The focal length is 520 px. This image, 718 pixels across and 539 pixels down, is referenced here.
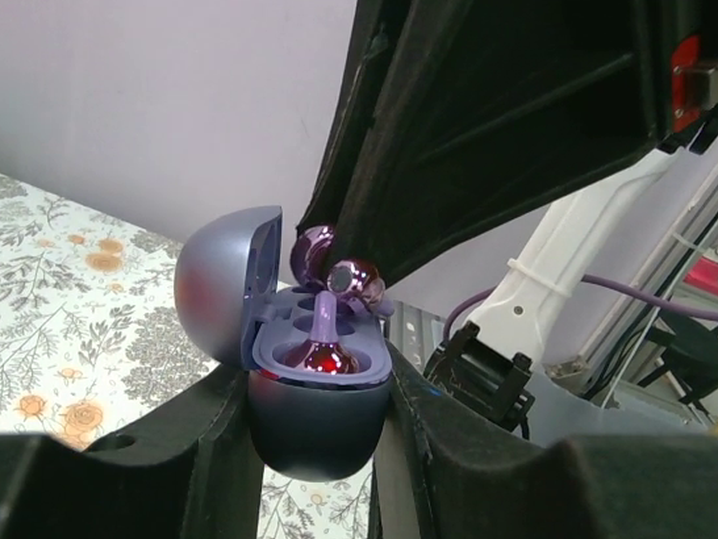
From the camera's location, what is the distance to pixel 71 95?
0.659 metres

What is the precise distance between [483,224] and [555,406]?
632mm

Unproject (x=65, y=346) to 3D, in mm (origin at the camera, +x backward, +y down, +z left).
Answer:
(-445, 69, 265)

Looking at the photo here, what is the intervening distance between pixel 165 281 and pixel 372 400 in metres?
0.551

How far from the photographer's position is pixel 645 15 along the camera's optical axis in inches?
4.17

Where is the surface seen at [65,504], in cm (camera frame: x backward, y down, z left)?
(-4.0, 1.9, 2.4)

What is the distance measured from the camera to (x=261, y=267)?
0.327 feet

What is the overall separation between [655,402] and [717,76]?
82.7 cm

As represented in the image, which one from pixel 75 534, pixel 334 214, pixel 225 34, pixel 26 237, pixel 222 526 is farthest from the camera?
pixel 225 34

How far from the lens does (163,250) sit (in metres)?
0.654

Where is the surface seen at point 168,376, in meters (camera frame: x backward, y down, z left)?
(-0.461, 0.099, 0.175)

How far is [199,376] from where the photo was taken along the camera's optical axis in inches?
18.86

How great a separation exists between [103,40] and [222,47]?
0.155 metres

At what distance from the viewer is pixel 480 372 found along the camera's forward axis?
41.7 centimetres

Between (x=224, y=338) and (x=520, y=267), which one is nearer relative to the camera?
(x=224, y=338)

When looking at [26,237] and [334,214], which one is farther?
[26,237]

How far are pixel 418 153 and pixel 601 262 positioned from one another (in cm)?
67.6

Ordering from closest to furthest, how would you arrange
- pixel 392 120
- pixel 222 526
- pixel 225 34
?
1. pixel 222 526
2. pixel 392 120
3. pixel 225 34

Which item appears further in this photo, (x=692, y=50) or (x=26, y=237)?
(x=26, y=237)

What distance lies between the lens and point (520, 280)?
41.2cm

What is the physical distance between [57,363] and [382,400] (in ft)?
1.397

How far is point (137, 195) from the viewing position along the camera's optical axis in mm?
709

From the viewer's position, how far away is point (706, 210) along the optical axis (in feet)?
2.129
